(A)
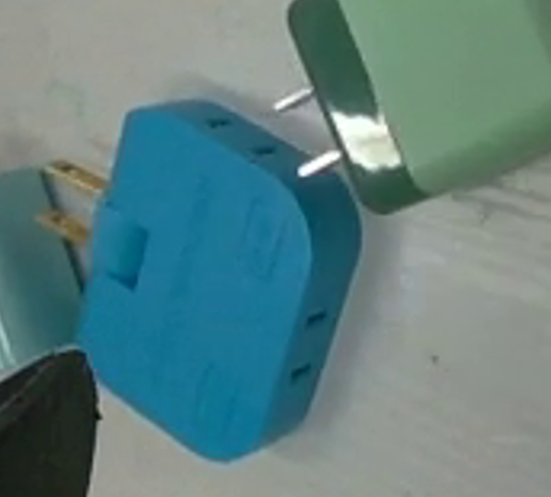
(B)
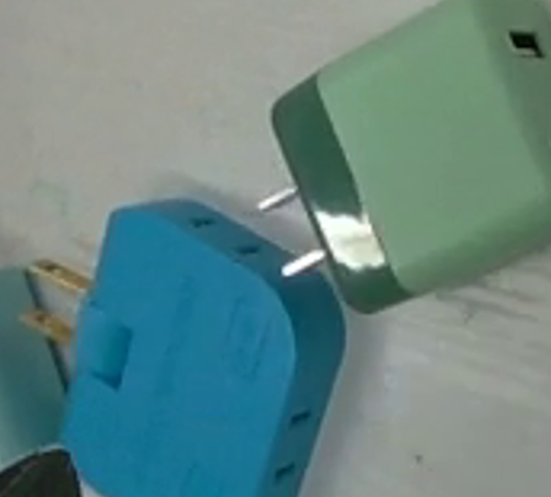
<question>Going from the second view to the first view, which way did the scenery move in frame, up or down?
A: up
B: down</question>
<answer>A: up</answer>
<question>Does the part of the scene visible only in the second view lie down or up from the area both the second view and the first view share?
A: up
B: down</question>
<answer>A: up</answer>
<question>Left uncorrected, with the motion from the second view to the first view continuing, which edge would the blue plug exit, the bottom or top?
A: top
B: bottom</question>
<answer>A: top</answer>
